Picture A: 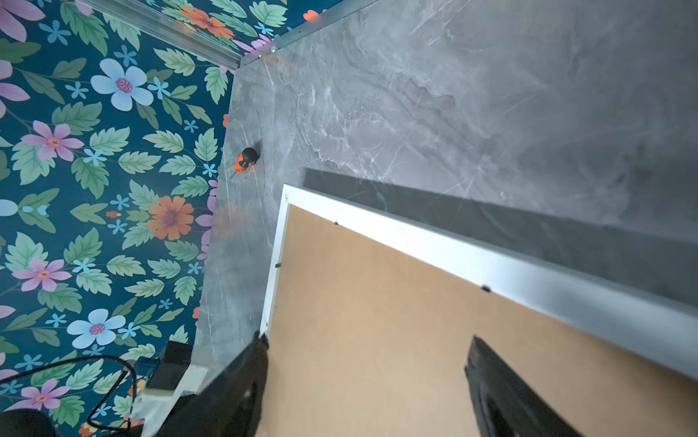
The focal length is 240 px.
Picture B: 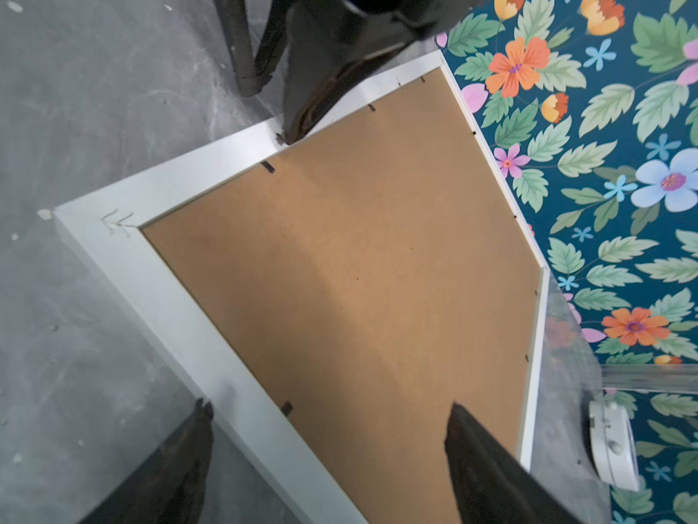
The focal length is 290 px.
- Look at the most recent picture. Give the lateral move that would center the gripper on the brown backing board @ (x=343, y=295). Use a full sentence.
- Relative to the jaws, the side-to-side position of the brown backing board @ (x=343, y=295) is 0.011 meters to the right.
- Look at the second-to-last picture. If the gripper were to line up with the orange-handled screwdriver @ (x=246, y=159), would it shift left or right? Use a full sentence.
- Relative to my fingers, the orange-handled screwdriver @ (x=246, y=159) is on my left.
